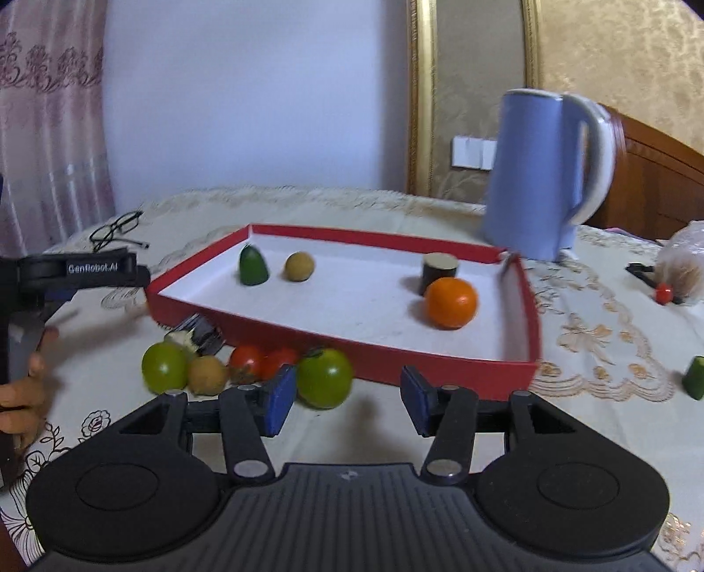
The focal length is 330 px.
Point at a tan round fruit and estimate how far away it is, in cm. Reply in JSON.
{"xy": [299, 267], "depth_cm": 31.8}
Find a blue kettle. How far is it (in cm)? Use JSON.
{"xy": [543, 176], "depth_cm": 34.9}
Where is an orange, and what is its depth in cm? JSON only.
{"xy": [450, 303], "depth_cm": 24.5}
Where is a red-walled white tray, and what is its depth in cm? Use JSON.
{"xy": [475, 374], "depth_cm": 17.7}
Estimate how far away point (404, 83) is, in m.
0.860
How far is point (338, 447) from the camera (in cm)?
16.4
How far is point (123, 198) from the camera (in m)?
1.130
